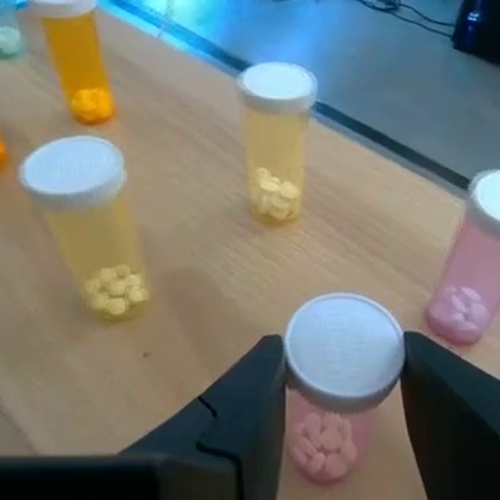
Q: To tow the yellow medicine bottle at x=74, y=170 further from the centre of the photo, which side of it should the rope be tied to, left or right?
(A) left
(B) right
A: A
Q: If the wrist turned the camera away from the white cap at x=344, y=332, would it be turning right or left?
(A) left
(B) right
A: A
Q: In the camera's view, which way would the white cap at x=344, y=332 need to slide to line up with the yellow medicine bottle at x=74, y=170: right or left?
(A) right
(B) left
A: B
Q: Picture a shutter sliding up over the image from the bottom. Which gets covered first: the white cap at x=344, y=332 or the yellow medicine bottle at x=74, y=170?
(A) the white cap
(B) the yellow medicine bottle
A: A
